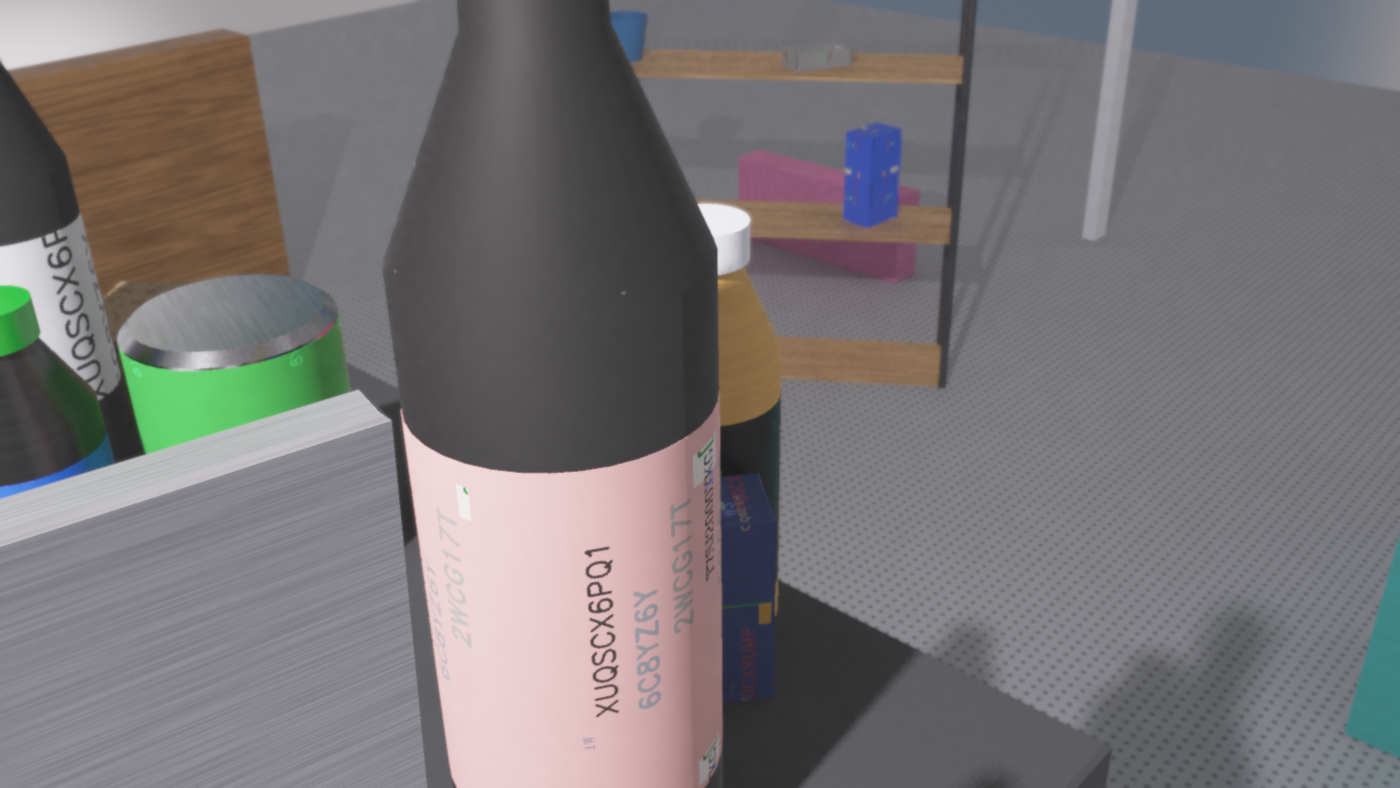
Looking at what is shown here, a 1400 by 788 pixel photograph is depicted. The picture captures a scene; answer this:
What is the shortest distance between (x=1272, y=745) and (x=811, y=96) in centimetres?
306.1

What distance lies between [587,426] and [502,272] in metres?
0.04

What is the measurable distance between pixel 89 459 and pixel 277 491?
0.32 meters

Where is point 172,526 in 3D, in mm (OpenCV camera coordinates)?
(-59, 15, 147)

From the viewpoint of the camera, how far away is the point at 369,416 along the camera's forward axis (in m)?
0.16

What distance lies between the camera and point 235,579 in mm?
155

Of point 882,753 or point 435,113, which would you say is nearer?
point 435,113

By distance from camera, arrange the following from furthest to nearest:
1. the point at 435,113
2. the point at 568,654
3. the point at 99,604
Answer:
the point at 568,654
the point at 435,113
the point at 99,604

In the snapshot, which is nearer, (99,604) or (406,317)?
(99,604)

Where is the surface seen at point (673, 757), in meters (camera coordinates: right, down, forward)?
(-0.007, 0.092, 0.334)

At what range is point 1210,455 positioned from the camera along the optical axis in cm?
226.2

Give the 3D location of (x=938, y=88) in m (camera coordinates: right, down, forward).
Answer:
(0.796, -1.020, 4.394)

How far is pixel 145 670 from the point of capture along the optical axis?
154 mm

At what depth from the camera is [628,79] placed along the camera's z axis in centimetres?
27.6

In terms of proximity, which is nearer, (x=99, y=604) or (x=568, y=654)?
(x=99, y=604)

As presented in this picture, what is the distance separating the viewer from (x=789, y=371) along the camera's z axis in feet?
8.37

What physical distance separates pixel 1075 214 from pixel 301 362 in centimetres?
309.7

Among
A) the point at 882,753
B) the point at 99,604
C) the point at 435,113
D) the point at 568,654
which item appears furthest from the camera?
the point at 882,753

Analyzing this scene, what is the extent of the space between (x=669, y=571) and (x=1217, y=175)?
11.826 feet

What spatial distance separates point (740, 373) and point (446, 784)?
158 mm

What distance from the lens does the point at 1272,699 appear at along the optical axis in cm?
171.3

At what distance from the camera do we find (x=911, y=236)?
2.38 meters

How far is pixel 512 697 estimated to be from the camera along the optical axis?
316 millimetres
